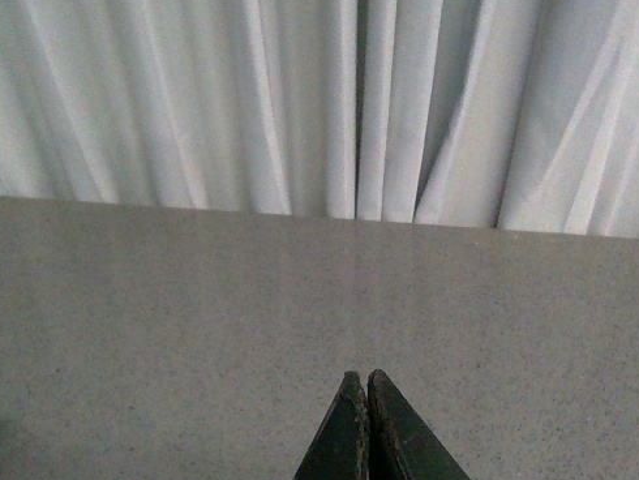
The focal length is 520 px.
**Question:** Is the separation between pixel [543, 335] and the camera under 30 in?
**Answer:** Yep.

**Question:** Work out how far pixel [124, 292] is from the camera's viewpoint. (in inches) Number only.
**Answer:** 21.8

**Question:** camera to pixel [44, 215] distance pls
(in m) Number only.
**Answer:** 0.731

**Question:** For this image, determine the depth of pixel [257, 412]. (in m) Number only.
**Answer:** 0.394

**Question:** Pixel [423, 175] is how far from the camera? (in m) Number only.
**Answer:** 0.638

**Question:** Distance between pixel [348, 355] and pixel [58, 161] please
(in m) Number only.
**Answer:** 0.553

